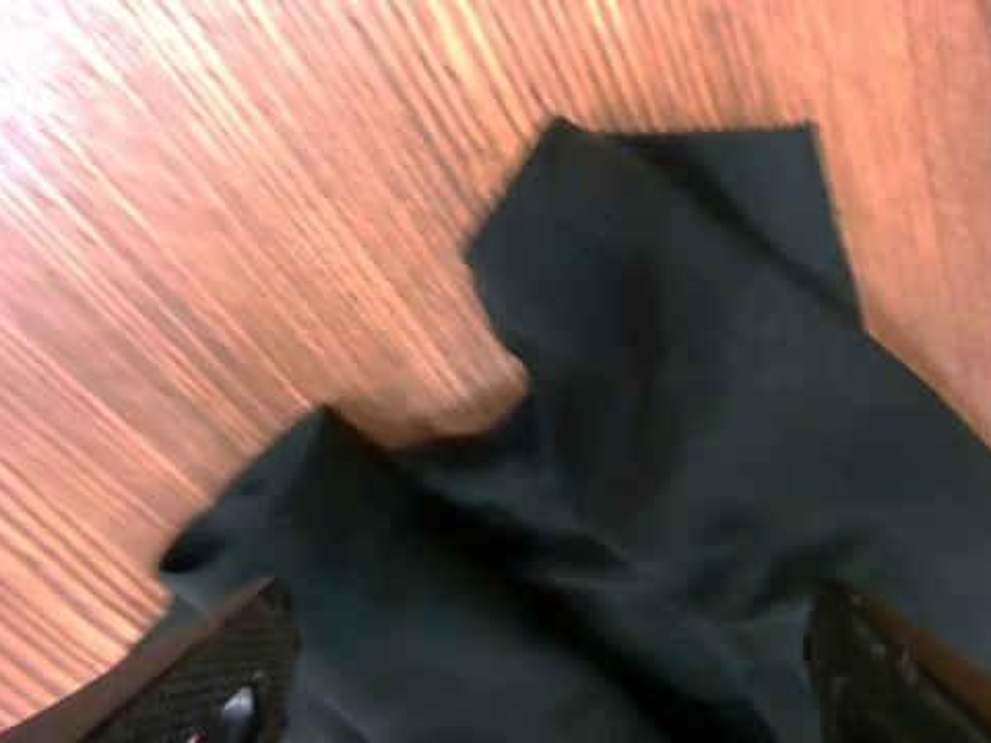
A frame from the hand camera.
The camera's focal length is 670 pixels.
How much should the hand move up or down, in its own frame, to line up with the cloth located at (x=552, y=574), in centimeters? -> down by 5.2 centimeters
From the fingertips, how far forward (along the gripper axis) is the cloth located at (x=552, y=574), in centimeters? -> 6.3 centimeters
